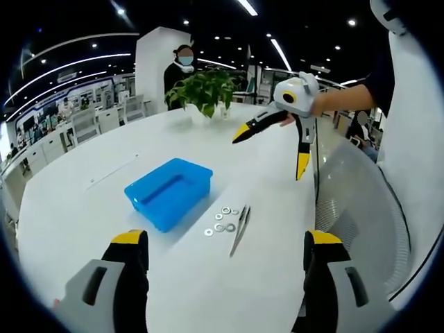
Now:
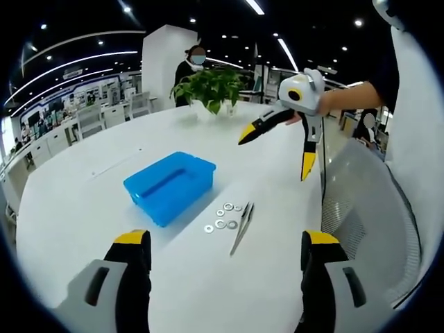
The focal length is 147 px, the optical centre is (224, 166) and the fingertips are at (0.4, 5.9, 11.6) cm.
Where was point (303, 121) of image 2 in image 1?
[297, 122]
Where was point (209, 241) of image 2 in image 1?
[208, 244]
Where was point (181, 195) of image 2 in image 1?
[181, 202]
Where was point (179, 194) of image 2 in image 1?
[179, 201]
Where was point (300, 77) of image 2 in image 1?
[295, 80]
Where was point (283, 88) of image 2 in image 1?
[278, 91]
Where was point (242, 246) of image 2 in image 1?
[241, 248]
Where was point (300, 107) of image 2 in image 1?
[294, 109]
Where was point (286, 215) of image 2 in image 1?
[281, 216]
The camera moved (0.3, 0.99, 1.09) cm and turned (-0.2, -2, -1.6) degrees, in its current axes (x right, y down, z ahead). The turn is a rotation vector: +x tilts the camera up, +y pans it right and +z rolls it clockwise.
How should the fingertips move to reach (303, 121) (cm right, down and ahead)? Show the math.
In image 1: (297, 122)
Lens distortion: too large to triangulate
Depth ≈ 24.2 cm
Right of the camera ≈ 15.0 cm
Down from the camera ≈ -8.8 cm
Offset = (right, down, depth) - fingertips = (15.0, -8.8, 24.2) - (0.4, 5.9, 11.6) = (14.6, -14.7, 12.6) cm
Between the fingers? no
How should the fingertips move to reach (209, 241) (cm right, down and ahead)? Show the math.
In image 1: (208, 244)
Lens distortion: small
Corrected for the turn = (208, 244) rotated by (0.2, 2, 1.6) degrees = (211, 243)
Disparity in x = 211 - 209 = 2 px, too small to triangulate
Depth ≈ 21.0 cm
Right of the camera ≈ -2.5 cm
Down from the camera ≈ 11.9 cm
Offset = (right, down, depth) - fingertips = (-2.5, 11.9, 21.0) - (0.4, 5.9, 11.6) = (-2.9, 6.0, 9.4) cm
Between the fingers? no
